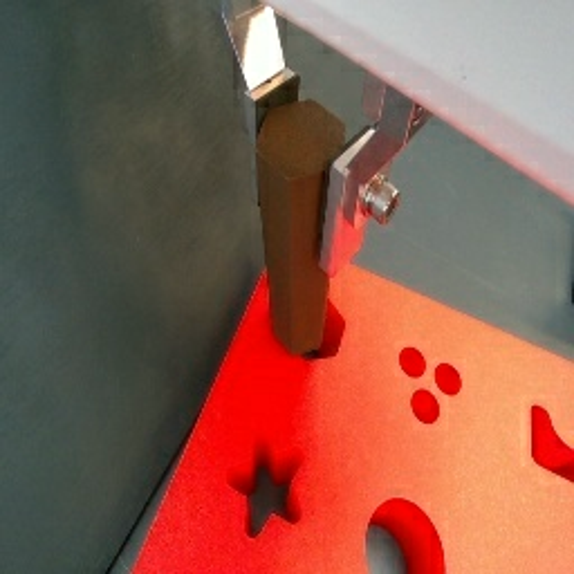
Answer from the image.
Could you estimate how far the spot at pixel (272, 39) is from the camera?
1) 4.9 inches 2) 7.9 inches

1) 4.9 inches

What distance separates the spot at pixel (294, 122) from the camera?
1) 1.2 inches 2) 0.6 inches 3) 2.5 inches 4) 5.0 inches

4) 5.0 inches

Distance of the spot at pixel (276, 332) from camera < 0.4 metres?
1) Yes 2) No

1) Yes

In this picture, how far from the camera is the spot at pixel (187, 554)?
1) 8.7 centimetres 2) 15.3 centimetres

2) 15.3 centimetres

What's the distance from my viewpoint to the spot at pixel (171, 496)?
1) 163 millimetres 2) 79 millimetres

1) 163 millimetres

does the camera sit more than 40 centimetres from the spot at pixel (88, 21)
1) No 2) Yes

1) No

